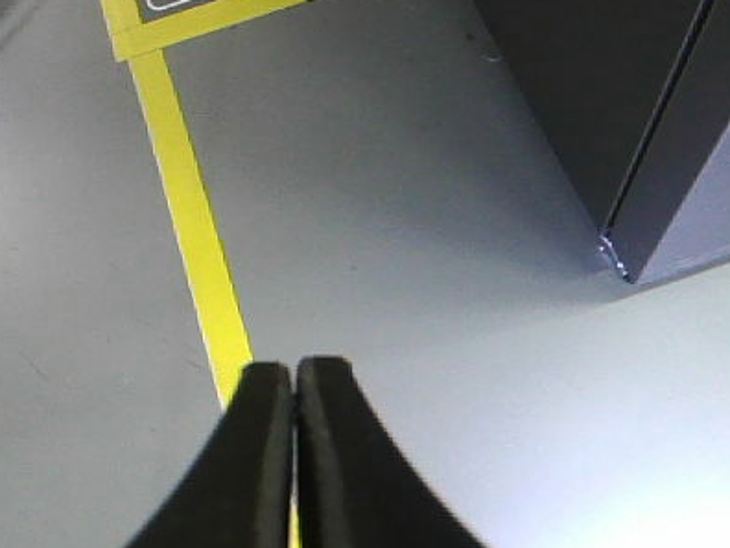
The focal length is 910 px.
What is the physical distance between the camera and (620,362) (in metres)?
1.114

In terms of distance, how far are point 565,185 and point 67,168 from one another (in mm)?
690

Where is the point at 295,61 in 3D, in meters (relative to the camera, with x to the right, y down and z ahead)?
(-0.101, -0.309, 1.294)

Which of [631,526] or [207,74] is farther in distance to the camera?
[207,74]

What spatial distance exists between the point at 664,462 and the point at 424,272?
1.123ft

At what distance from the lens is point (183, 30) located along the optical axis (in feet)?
4.381

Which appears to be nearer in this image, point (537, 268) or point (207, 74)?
point (537, 268)

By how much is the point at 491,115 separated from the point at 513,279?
23.5cm

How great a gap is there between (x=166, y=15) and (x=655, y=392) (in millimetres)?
865

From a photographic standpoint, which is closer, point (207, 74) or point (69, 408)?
point (69, 408)

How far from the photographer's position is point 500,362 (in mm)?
1124

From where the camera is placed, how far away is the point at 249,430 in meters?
0.112

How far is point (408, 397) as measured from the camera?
3.669 ft

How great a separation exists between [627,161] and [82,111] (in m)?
0.775

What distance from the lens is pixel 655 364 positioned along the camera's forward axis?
3.644 feet

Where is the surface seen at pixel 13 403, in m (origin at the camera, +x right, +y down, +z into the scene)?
(-0.448, 0.164, 1.150)

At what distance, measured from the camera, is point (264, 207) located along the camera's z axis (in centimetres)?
121.8

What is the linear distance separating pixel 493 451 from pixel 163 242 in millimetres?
499

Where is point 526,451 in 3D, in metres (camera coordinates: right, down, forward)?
(0.181, 0.200, 1.089)

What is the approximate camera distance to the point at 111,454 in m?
1.119

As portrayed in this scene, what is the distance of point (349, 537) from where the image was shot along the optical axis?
0.090 m
